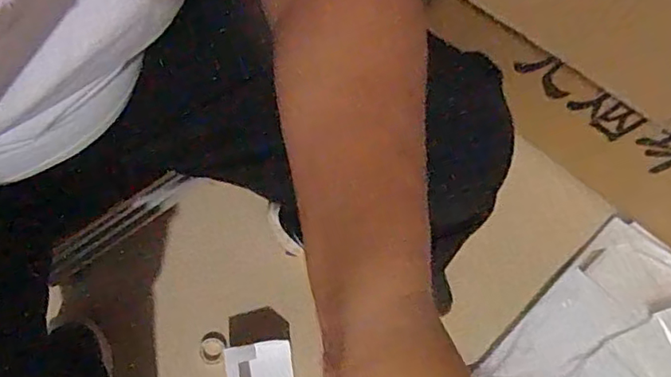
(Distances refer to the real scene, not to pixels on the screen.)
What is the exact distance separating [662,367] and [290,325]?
0.503 meters

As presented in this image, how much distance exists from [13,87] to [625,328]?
835 millimetres

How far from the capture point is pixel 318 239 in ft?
0.811

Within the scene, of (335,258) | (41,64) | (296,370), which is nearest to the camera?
(335,258)

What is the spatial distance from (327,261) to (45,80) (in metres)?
0.187

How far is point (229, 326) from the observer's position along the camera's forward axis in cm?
74.9

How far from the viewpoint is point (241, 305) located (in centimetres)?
76.4

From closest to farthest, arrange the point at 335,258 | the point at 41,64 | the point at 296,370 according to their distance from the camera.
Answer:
the point at 335,258 → the point at 41,64 → the point at 296,370

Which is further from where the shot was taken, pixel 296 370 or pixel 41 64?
pixel 296 370

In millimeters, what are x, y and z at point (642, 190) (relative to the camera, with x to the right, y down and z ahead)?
(404, 6, 843)

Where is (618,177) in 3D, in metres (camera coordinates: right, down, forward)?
(0.382, -0.012, 0.862)

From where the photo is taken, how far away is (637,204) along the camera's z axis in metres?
0.865

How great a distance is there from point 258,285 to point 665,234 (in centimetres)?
56.7

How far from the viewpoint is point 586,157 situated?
0.890 m

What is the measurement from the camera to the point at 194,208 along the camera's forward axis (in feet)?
2.587

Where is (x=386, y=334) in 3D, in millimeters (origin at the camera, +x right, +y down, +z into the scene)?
(17, 53, 203)

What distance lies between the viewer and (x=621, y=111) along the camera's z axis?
29.02 inches

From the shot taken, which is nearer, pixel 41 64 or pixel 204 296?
pixel 41 64

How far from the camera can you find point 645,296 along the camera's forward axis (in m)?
0.854

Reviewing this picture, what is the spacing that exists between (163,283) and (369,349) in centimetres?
61.5

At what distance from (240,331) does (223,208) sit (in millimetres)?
176

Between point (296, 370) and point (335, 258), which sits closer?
point (335, 258)
